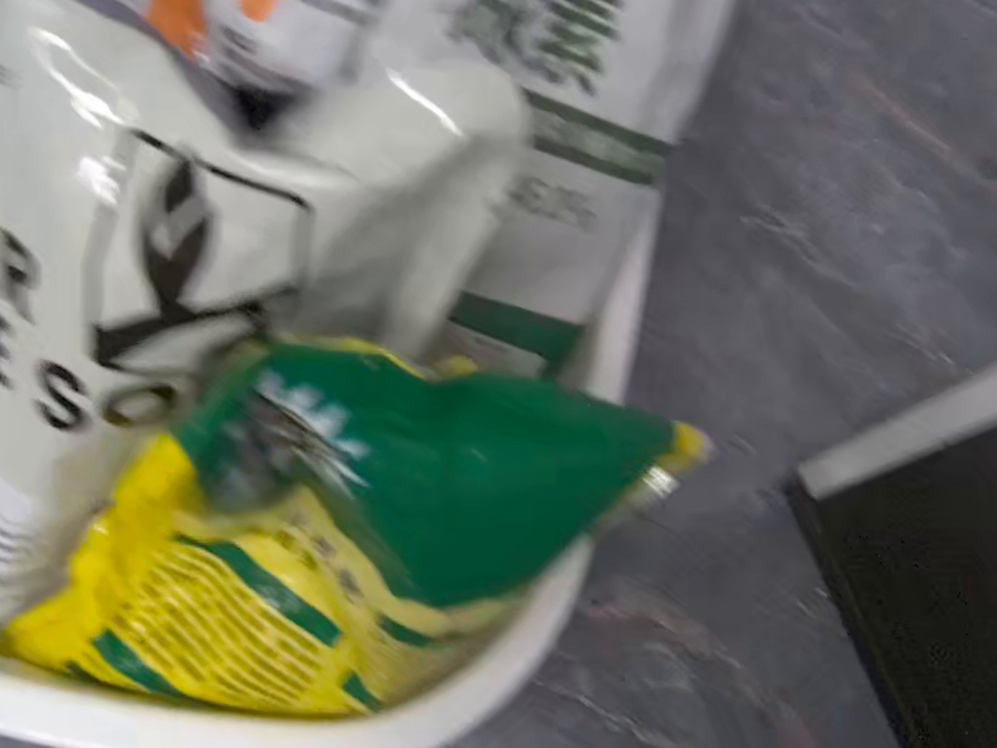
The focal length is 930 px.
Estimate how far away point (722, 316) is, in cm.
37.5
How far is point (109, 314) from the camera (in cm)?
16.3
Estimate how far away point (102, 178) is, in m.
0.152
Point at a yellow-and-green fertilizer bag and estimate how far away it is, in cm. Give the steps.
Pixel: (318, 540)
Opposite edges: (217, 383), (454, 665)
Size in pixels = √((454 − 217)² + (665 − 383)²) = 368 px
Actual size ≈ 7.6 cm
Distance = focal length × actual size ÷ size in pixels = 930 × 7.6 ÷ 368 = 19.2 cm
